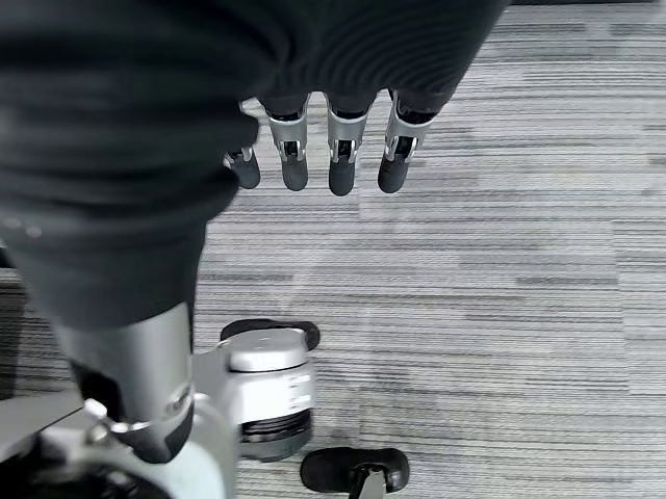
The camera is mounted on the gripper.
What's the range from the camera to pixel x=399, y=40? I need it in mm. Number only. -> 66
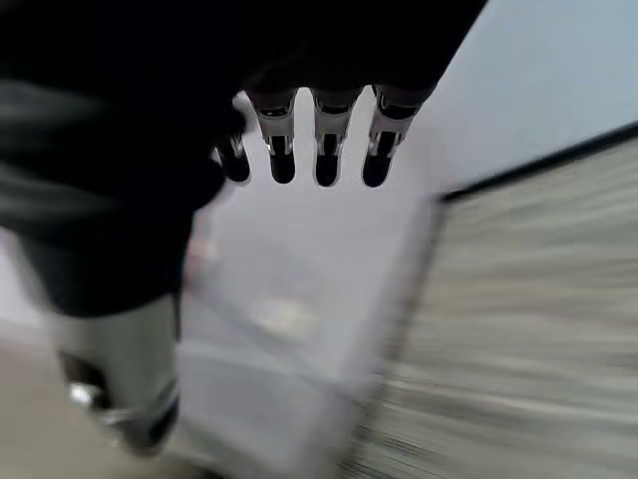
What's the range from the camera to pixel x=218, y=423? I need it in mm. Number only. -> 635
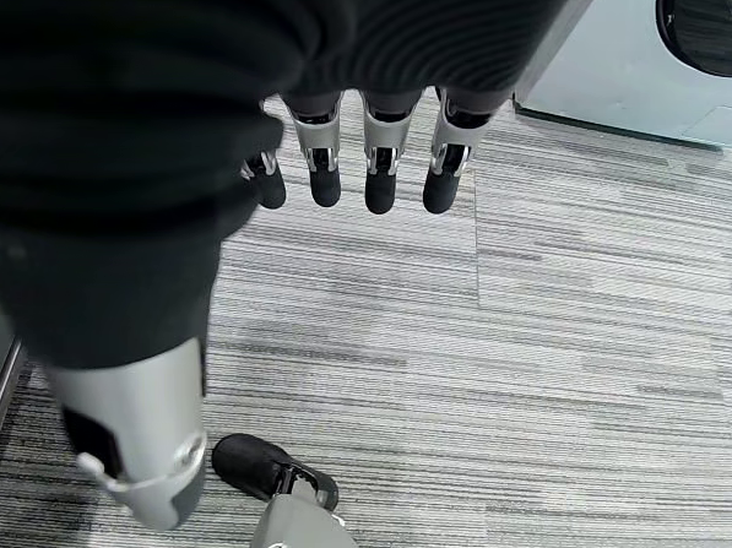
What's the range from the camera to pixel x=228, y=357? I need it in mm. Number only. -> 596
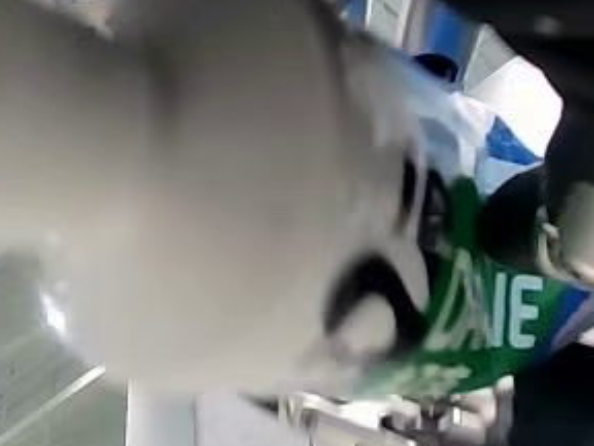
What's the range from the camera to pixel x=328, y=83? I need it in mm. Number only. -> 81
